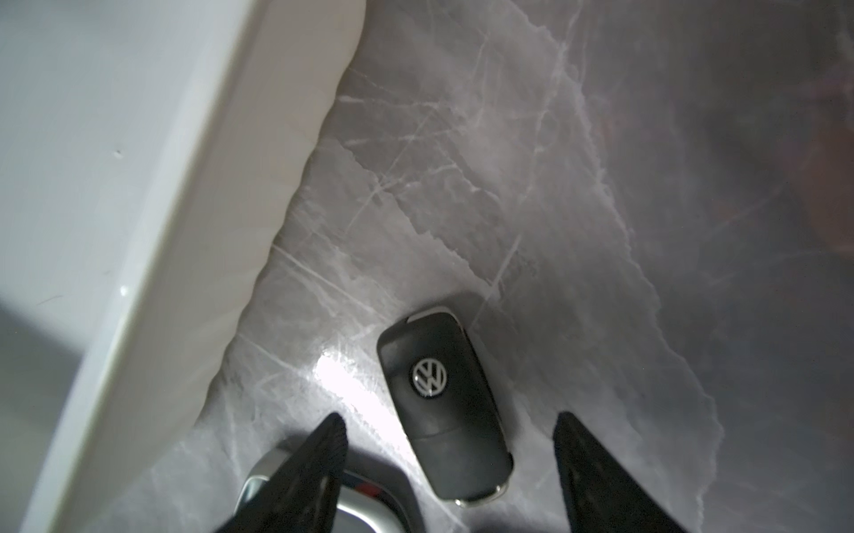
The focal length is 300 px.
- Before approaching the black car key at 444,396, how far must I move horizontally and vertically to be lined up?
- Roughly 2 millimetres to the right and 3 millimetres up.
- Before approaching the silver-edged key at 369,507, how far must I move horizontally and vertically to be lined up?
- Roughly 27 millimetres to the left and 45 millimetres down.
- distance from camera to the black car key at 444,396?
- Close to 103 millimetres.
